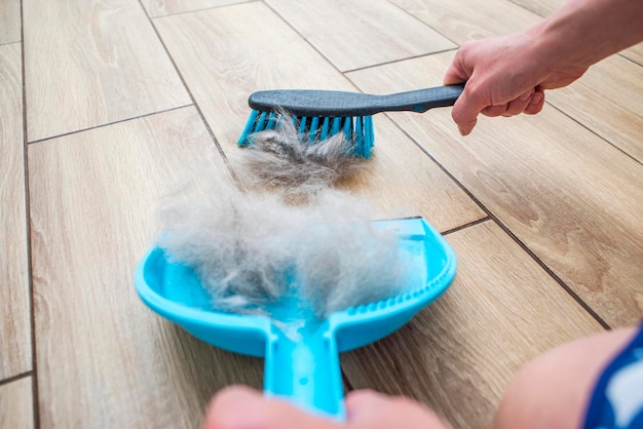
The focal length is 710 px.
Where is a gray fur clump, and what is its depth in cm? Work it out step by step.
Position in the image: (281, 249)
Edges: (162, 229), (403, 270)
Size in pixels = sqrt((403 - 162)^2 + (270 - 229)^2) = 244 px
Physical size: about 18.0 cm
Depth = focal length * physical size / size in pixels = 710 * 18.0 / 244 = 52.4 cm
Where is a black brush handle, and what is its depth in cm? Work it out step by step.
Position in the image: (352, 102)
Edges: (248, 102), (459, 95)
Size in pixels = sqrt((459 - 248)^2 + (102 - 95)^2) = 211 px
Physical size: about 20.2 cm
Depth = focal length * physical size / size in pixels = 710 * 20.2 / 211 = 68.0 cm
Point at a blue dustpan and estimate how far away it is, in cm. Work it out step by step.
Position in the image: (310, 341)
Edges: (150, 307), (443, 291)
Size in pixels = sqrt((443 - 150)^2 + (307 - 291)^2) = 293 px
Physical size: about 20.4 cm
Depth = focal length * physical size / size in pixels = 710 * 20.4 / 293 = 49.4 cm
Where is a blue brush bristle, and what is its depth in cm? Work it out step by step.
Position in the image: (316, 128)
Edges: (247, 123), (374, 133)
Size in pixels = sqrt((374 - 247)^2 + (133 - 123)^2) = 127 px
Physical size: about 12.7 cm
Depth = focal length * physical size / size in pixels = 710 * 12.7 / 127 = 71.0 cm
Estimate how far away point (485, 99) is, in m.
0.650
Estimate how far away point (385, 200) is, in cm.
66.2
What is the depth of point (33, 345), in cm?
53.4
